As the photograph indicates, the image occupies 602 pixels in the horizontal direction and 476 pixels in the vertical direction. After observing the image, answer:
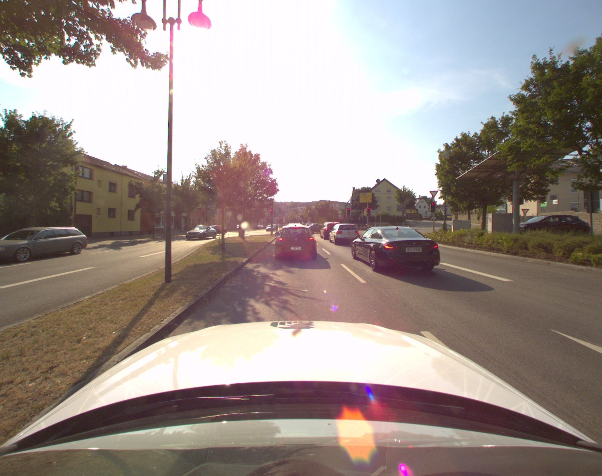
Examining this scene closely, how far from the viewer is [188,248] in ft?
52.9

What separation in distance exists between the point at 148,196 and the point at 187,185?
12132 millimetres

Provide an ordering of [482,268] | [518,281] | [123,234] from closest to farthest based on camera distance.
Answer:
[518,281], [482,268], [123,234]

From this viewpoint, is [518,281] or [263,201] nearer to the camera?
[518,281]

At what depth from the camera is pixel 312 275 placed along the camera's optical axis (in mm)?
7742

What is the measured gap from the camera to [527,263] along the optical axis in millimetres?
9723

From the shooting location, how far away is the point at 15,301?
506 cm

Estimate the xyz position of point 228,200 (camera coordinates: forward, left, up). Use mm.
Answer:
(12297, 3517, 1767)

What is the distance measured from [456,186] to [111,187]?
3281 cm

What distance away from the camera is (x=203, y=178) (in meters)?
11.5

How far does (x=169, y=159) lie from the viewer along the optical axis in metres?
5.87

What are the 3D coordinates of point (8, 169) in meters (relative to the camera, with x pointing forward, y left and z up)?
(12.65, 15.11, 3.45)

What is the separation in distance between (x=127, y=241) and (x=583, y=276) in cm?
2820

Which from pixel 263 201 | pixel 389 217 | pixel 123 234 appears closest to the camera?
pixel 263 201

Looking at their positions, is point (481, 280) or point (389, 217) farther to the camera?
point (389, 217)

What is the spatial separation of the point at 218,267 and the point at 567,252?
12.7m

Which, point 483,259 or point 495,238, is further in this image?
point 495,238

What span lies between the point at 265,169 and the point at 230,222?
5590 cm

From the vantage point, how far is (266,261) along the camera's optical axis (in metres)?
10.7

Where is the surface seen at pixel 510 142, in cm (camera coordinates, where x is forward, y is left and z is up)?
(1109, -857, 388)

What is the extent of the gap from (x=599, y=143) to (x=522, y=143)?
2.10 metres

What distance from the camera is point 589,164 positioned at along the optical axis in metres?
9.54

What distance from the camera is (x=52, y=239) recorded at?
12123 mm
